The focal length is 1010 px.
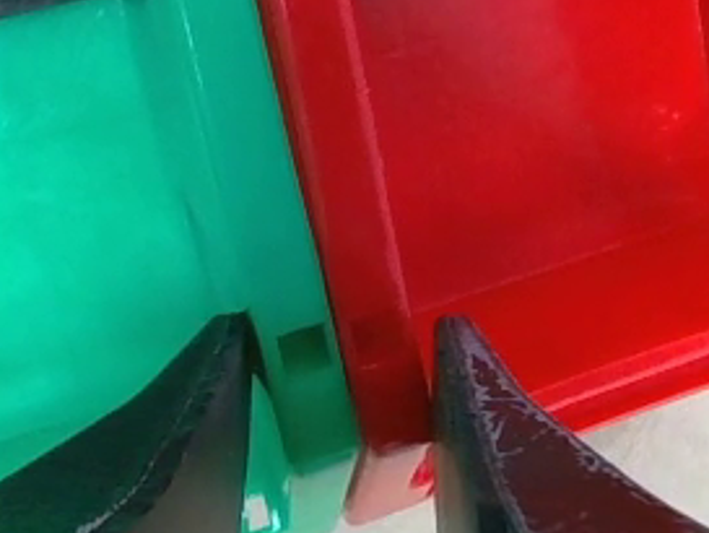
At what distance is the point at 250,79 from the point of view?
127 millimetres

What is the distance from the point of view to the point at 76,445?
9.7cm

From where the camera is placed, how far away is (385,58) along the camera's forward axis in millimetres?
202

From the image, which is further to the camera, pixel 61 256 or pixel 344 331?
pixel 61 256

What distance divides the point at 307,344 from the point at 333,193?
21 mm

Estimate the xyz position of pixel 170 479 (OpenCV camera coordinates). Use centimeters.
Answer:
(-1.6, 1.8, 8.9)

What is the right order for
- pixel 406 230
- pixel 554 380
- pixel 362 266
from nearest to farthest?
pixel 362 266 < pixel 554 380 < pixel 406 230

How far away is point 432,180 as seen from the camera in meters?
0.211

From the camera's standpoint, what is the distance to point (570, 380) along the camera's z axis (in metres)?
0.181

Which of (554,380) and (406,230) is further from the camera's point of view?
(406,230)

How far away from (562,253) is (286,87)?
4.41 inches

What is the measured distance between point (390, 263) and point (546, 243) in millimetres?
93

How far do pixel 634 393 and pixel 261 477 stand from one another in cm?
7.3

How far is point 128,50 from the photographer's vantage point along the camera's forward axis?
192mm

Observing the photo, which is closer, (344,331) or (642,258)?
(344,331)

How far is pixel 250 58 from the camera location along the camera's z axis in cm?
12.7

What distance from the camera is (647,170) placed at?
22.3 cm

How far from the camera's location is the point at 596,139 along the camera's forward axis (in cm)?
21.8

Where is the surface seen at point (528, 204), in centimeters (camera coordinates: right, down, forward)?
(3.8, -1.4, 21.8)

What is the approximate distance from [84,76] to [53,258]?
0.117ft

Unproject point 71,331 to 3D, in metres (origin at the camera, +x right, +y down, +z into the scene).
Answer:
(-0.055, 0.012, 0.203)

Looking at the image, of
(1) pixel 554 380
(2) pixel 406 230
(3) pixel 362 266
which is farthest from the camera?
(2) pixel 406 230

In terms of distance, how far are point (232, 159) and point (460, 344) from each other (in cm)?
3.7
